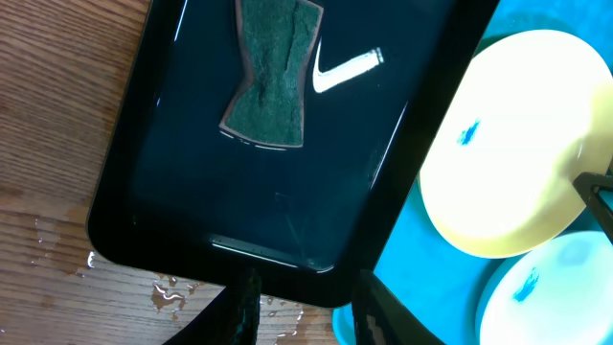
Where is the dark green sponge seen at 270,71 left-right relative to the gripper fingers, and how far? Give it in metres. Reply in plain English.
For the dark green sponge seen at 270,71: 0.022 metres to the left.
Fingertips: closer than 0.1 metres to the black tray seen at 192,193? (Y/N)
N
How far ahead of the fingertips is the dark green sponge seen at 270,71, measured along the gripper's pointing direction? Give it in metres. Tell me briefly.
About 0.127 metres along the axis.
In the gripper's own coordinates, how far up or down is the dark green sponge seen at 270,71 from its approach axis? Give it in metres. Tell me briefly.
Offset is 0.045 metres up.
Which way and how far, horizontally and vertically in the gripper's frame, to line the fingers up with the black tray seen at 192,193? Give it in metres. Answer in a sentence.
The gripper should go 0.082 metres to the left and 0.039 metres down.
